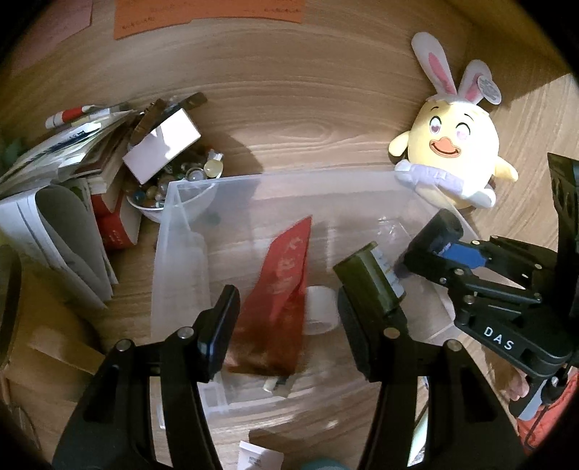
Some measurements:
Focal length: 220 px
Are the camera and the spot at pixel column 139, row 258 separated by more than 11 cm?
Yes
For this image, is the spot at pixel column 111, row 282 less than 40 cm away from the camera?
Yes
Of the spot at pixel column 217, row 129 and the spot at pixel column 266, row 299, which has the smaller depth?
The spot at pixel column 266, row 299
Who's farther from the camera here, the spot at pixel column 463, row 206 or the spot at pixel column 249, row 325?
The spot at pixel column 463, row 206
What distance separates the spot at pixel column 217, row 129 from the spot at pixel column 139, row 258?
17.2 cm
What is the depth value of the spot at pixel column 457, row 292?
10.1 cm
Checking: how far is the spot at pixel column 266, row 299 from the spot at pixel column 463, row 206?
30.4 cm
